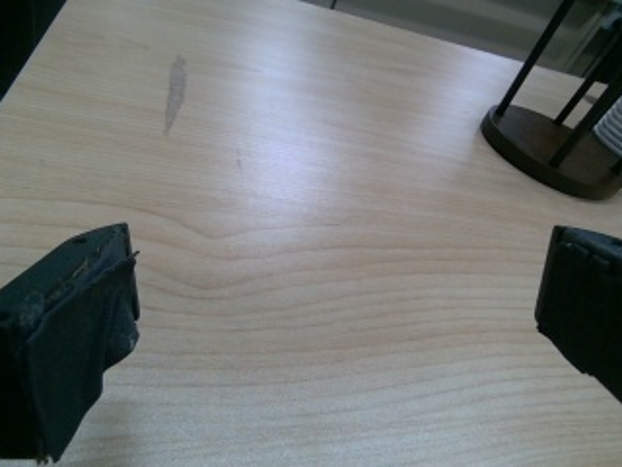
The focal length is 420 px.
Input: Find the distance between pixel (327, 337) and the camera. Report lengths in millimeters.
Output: 148 millimeters
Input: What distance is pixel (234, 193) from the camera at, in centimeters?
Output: 18.8 centimeters
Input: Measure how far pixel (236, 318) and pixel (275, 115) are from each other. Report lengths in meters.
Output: 0.145 meters
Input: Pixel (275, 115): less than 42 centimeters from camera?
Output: yes
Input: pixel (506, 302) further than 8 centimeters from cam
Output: yes
